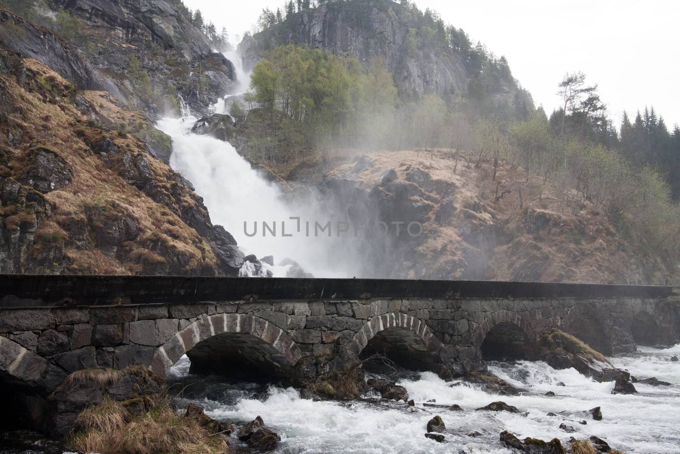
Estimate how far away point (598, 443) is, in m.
6.79
